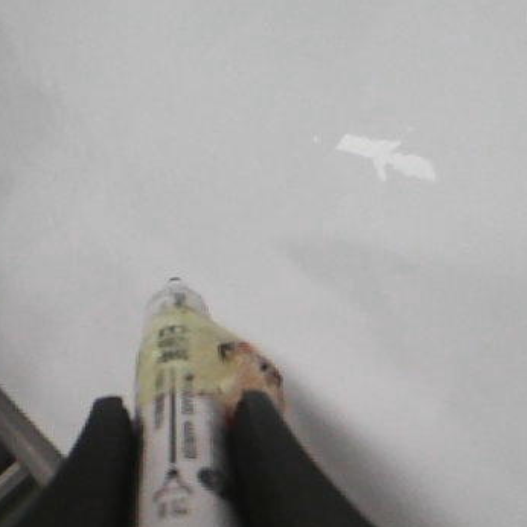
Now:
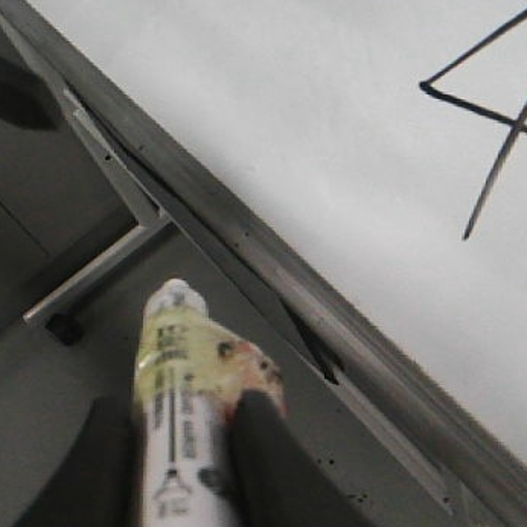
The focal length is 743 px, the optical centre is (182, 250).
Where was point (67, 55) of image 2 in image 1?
out of view
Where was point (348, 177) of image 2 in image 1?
hidden
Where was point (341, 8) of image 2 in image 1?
[131, 286]
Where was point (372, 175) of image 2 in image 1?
hidden
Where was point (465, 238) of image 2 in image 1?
hidden
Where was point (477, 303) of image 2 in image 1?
out of view
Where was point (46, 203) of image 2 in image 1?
out of view
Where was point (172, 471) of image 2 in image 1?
moved
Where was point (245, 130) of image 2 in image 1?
[65, 391]
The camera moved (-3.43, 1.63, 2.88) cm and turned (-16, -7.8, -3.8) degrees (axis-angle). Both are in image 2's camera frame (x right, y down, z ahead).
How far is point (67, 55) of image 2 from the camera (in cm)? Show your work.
In image 1: out of view, so can't triangulate
Depth ≈ 43.4 cm
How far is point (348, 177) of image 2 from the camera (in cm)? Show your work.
In image 1: hidden, so can't triangulate
Depth ≈ 27.3 cm
